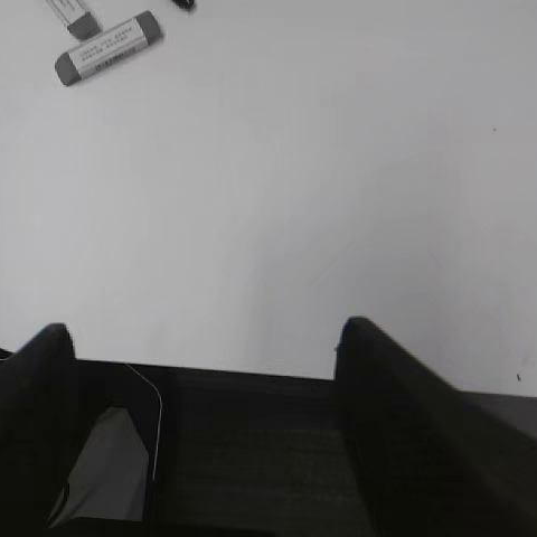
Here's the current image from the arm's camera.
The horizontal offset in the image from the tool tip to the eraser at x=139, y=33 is 35 millimetres to the left.
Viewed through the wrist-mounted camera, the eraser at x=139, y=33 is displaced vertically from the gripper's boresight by 55 millimetres up.
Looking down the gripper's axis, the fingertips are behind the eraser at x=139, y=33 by 240 millimetres.
